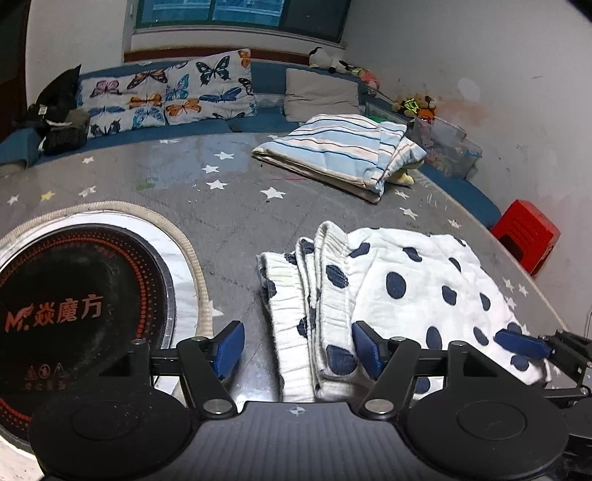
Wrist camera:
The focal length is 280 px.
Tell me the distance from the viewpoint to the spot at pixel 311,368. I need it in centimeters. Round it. 14
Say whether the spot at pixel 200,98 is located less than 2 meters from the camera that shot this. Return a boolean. true
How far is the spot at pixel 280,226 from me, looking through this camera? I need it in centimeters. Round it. 30
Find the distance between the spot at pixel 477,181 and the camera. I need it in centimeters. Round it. 151
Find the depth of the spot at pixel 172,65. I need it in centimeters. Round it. 138
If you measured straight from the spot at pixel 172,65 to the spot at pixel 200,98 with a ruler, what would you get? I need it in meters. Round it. 0.32
